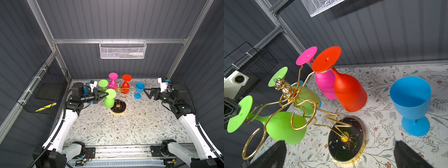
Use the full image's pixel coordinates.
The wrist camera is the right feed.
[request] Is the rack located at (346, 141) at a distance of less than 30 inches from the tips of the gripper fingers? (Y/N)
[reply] Y
